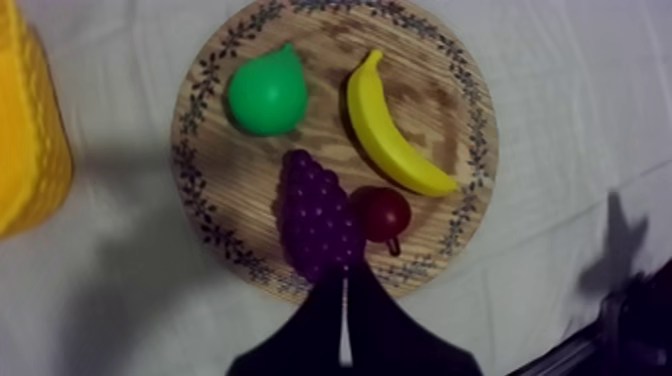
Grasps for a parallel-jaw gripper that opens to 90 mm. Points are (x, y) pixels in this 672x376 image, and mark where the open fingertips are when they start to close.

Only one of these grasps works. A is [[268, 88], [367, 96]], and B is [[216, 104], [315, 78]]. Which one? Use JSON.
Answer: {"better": "B", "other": "finger_hits_object"}

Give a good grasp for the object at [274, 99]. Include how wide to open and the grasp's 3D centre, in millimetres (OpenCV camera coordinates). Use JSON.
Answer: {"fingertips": [[217, 98], [318, 95]], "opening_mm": 88, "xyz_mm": [-59, -82, 325]}

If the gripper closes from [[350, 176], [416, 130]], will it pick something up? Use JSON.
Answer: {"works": true}

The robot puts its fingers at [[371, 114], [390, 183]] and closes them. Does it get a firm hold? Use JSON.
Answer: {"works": false, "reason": "too_narrow"}

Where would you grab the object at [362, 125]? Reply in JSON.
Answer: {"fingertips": [[334, 151], [417, 133]]}

